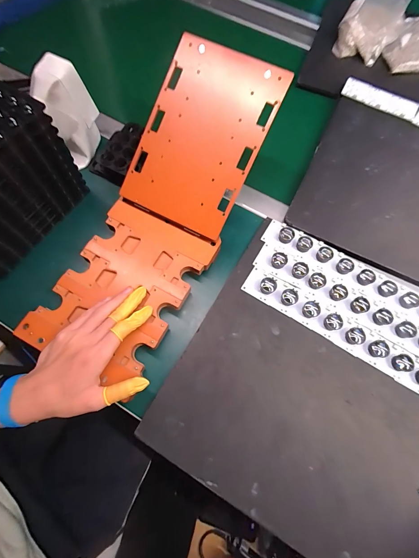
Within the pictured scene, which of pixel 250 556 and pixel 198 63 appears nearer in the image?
pixel 198 63

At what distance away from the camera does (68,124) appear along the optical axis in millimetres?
432

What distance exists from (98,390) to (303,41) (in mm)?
790

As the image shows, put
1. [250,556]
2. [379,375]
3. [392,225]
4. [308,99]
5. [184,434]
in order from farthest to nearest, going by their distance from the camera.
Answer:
[250,556] > [308,99] > [392,225] > [379,375] > [184,434]

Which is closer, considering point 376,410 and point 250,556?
point 376,410

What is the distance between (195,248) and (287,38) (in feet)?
1.871

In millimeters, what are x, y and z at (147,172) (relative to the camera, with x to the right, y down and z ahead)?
(-89, -152, 400)

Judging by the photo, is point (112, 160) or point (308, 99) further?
point (308, 99)

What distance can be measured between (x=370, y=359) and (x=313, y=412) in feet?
0.357

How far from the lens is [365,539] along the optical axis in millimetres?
318

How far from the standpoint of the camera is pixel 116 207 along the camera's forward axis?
421mm

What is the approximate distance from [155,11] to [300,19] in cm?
36.1

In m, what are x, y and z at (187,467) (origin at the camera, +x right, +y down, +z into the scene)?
(-0.026, 0.223, 0.333)

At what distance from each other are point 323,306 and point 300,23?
64.9cm

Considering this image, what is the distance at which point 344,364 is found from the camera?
0.379 metres

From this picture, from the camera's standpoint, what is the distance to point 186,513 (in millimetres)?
759

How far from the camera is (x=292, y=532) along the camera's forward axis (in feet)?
1.049

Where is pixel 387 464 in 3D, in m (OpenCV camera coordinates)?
(0.214, 0.224, 0.344)

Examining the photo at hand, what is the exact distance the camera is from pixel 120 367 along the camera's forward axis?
344 millimetres

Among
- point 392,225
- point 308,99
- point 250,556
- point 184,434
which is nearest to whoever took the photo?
point 184,434

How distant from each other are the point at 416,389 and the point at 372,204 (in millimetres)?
281

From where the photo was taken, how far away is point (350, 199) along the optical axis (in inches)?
18.14

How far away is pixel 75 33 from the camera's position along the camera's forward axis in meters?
0.734
